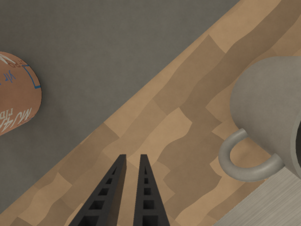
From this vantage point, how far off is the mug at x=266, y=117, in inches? 5.6
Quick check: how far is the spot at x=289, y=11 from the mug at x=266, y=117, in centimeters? 11.6
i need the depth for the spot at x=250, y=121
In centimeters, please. 16.9
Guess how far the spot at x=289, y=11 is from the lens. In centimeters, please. 18.9
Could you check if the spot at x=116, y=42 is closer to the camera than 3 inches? no
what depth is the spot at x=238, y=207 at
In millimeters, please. 537
